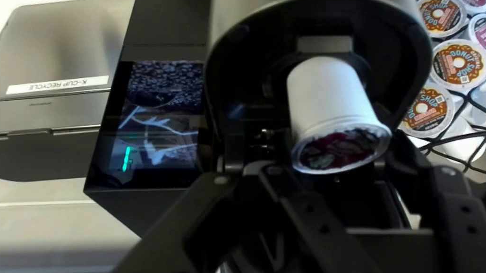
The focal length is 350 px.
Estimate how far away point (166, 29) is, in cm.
29.4
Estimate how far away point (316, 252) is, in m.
0.078
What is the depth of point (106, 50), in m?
0.423
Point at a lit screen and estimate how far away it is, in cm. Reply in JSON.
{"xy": [159, 98], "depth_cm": 26.0}
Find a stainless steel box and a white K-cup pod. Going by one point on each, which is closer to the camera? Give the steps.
Stainless steel box: at (65, 51), depth ≈ 42.8 cm
White K-cup pod: at (325, 94), depth ≈ 14.7 cm
Compare the depths: 14.7 < 42.8
Answer: white K-cup pod
